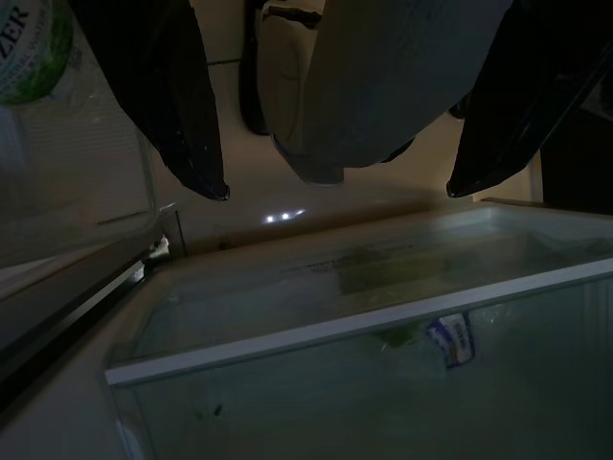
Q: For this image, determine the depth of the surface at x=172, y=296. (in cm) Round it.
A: I'd estimate 43cm.
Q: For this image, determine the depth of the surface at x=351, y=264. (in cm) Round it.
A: I'd estimate 46cm.
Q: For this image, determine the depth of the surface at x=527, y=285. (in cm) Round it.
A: I'd estimate 33cm.
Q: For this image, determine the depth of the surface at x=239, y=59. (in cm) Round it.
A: I'd estimate 57cm.
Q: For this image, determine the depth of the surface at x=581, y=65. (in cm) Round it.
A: I'd estimate 7cm.
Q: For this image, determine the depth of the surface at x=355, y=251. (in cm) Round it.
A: I'd estimate 50cm.
